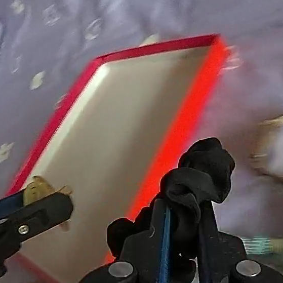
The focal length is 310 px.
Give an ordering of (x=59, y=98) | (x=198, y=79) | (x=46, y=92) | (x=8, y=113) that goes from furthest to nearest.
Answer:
(x=8, y=113) > (x=46, y=92) > (x=59, y=98) > (x=198, y=79)

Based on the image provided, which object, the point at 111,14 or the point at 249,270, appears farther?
the point at 111,14

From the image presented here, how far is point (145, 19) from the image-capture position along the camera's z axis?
17.78 inches

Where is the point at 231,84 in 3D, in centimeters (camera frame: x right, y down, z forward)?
(8.6, -5.5, 28.9)

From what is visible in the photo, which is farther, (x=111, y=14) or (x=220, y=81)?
(x=111, y=14)

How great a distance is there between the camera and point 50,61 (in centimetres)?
56.6

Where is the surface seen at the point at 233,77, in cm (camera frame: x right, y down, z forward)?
(9.0, -6.3, 29.3)

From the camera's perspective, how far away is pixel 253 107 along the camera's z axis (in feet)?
0.833

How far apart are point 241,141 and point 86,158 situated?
186 millimetres

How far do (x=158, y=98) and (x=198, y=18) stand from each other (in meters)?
0.128

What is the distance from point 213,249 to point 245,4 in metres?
0.325

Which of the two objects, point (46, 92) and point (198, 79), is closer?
point (198, 79)

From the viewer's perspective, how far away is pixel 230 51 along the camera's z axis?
12.43 inches

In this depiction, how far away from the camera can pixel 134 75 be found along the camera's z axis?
1.317ft

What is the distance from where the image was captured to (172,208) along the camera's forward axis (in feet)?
0.357

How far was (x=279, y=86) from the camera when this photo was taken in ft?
0.815

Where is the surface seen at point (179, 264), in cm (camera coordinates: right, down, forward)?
(1.5, 5.1, 12.1)

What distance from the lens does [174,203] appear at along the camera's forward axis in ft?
0.356

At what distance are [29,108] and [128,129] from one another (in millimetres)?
256

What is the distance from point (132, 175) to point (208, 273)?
0.718ft

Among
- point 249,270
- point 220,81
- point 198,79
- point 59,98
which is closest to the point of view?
point 249,270

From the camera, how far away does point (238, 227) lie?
0.198 m

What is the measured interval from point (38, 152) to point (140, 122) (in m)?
0.149
